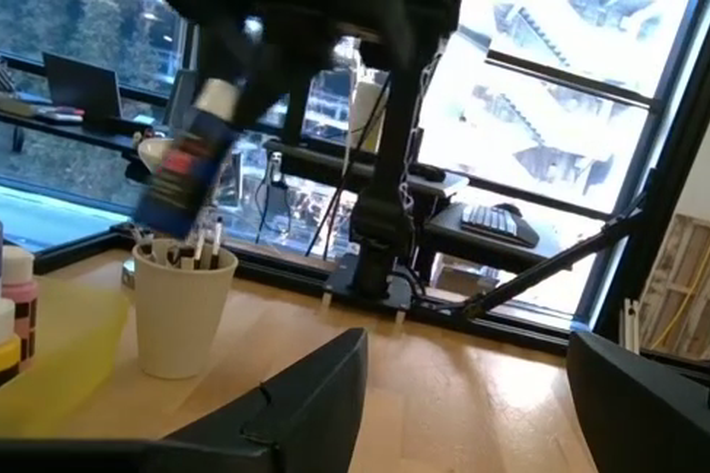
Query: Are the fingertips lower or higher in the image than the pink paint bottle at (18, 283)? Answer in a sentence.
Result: The fingertips are lower in the image.
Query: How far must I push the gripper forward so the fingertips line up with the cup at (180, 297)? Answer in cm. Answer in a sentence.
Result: The fingertips would draw level with the cup at (180, 297) after a forward move of 25.6 cm.
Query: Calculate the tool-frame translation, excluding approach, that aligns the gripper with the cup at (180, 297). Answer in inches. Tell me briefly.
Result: Move 8.3 in left and 3.9 in down.
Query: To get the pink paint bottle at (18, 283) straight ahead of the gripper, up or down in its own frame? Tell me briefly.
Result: The gripper should go down.
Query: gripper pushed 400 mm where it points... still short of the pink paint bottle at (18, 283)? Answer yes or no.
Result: no
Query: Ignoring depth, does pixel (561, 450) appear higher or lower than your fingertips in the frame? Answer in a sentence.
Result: In the frame, pixel (561, 450) appears lower than the fingertips.
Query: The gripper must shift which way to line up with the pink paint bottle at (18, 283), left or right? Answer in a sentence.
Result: From the hand's current position, the pink paint bottle at (18, 283) is to the left.
